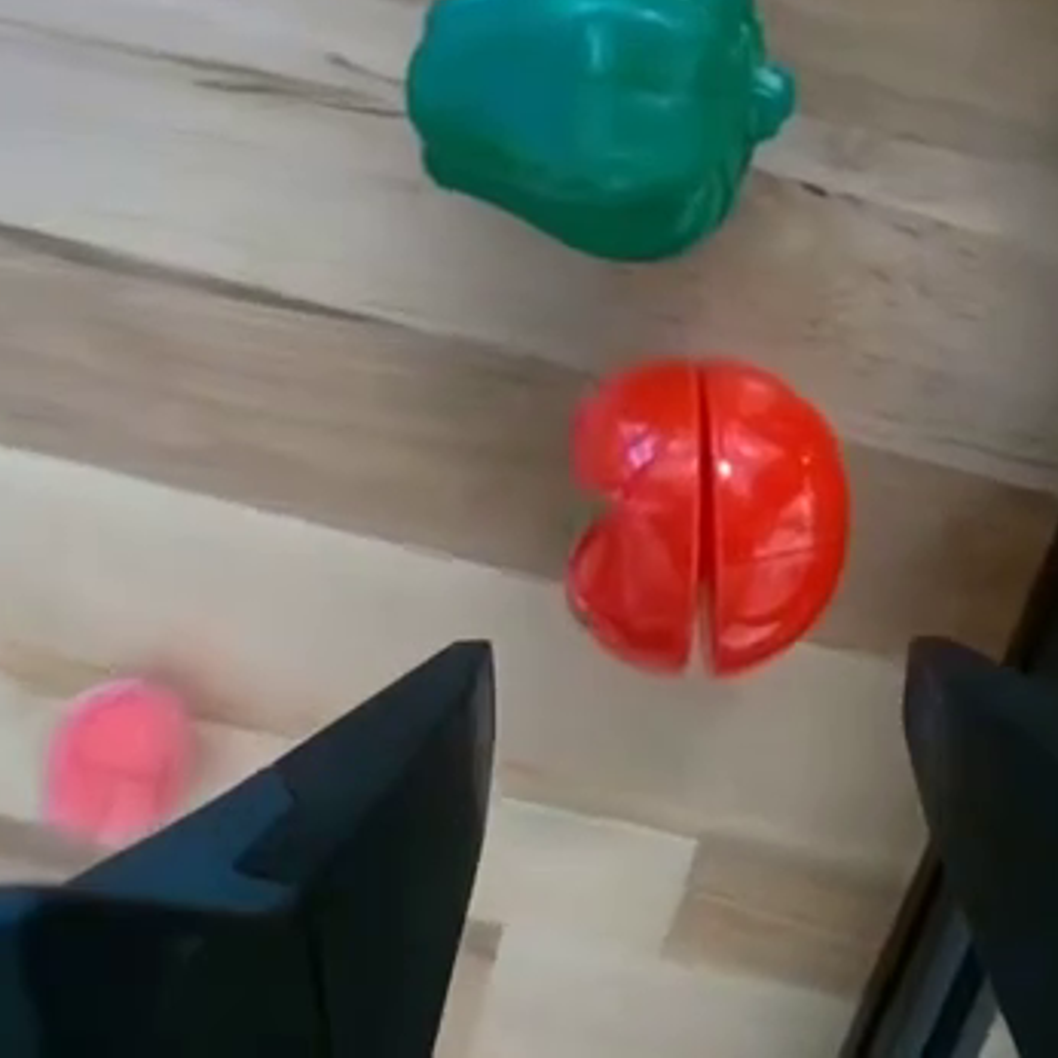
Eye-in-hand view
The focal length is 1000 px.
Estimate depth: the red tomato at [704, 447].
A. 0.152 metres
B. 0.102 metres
A. 0.152 metres
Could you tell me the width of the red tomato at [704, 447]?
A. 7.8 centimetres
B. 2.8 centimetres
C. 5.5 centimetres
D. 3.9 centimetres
D. 3.9 centimetres
